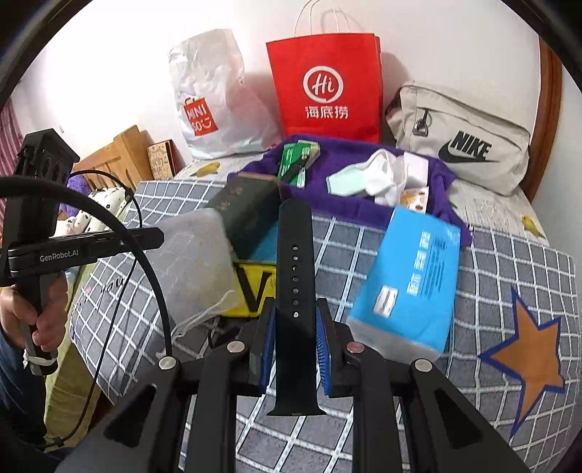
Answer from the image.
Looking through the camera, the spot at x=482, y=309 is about 19 centimeters away.
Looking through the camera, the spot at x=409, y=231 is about 21 centimeters away.
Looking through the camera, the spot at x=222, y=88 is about 36 centimeters away.
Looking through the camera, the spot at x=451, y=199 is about 32 centimeters away.
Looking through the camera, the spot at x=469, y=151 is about 31 centimeters away.
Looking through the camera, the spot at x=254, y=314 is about 23 centimeters away.
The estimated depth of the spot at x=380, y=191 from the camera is 29 centimeters.
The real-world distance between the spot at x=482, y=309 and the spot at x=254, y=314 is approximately 27 centimeters.
